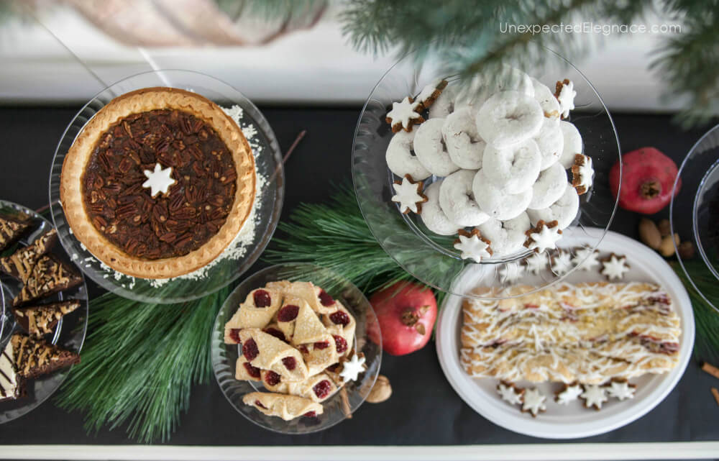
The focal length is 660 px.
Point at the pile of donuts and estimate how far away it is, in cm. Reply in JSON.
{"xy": [489, 162], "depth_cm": 59.5}
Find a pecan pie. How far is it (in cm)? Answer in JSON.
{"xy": [158, 183], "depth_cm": 79.0}
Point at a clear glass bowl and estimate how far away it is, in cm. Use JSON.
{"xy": [436, 247], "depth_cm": 77.7}
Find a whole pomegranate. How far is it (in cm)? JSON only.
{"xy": [402, 317], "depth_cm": 87.4}
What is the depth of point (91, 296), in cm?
92.3
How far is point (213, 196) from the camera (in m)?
0.80
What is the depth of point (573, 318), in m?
0.92
